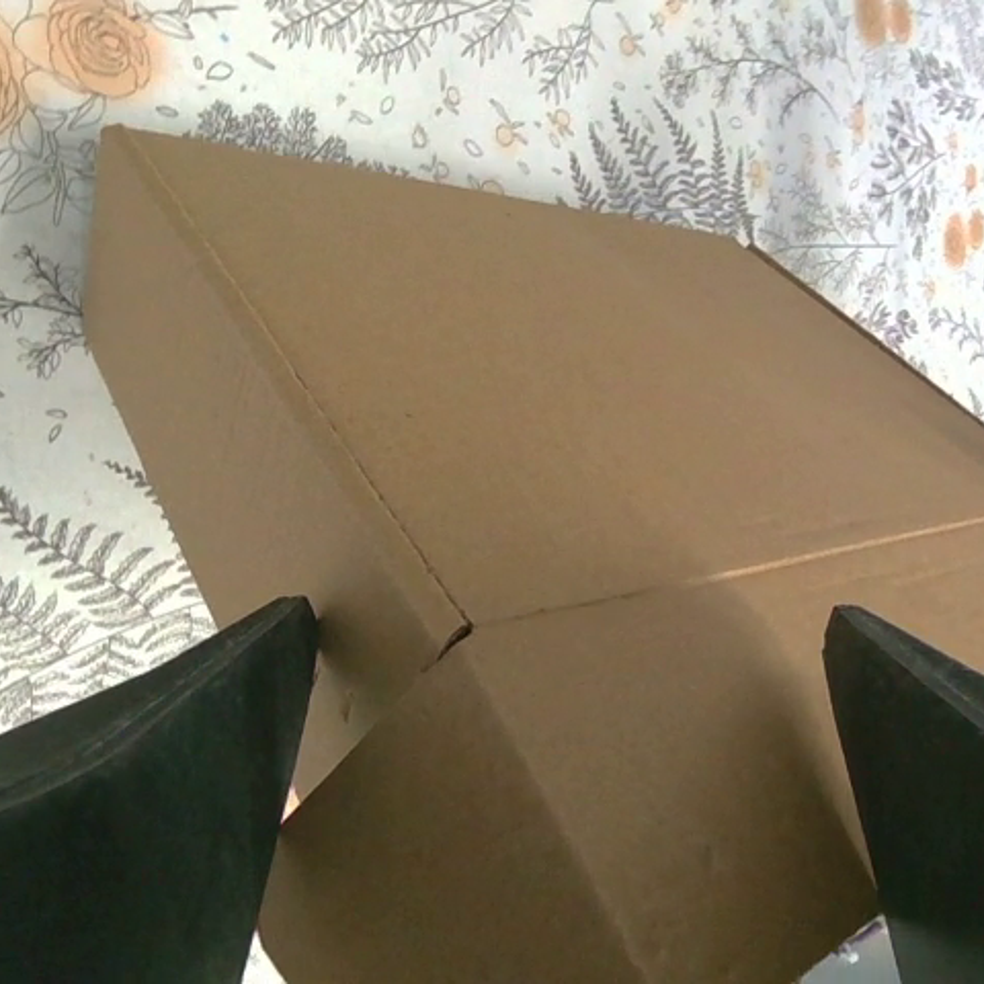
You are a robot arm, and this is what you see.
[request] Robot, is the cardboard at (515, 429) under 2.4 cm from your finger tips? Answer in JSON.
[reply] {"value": false}
